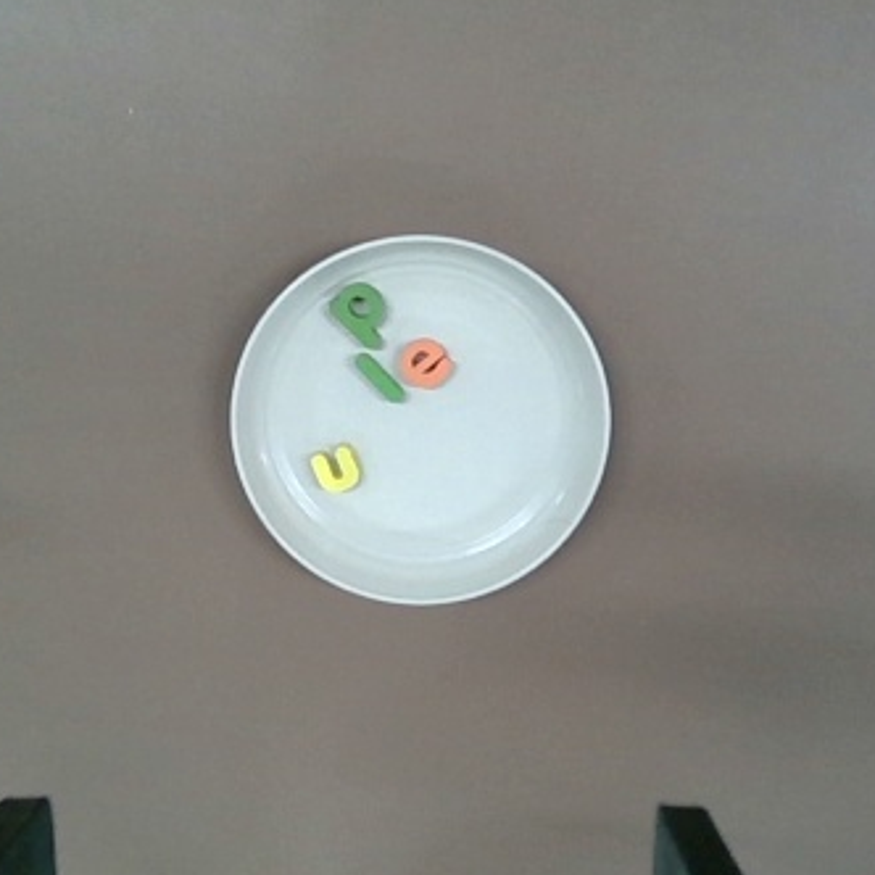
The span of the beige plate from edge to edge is 19.9 centimetres.
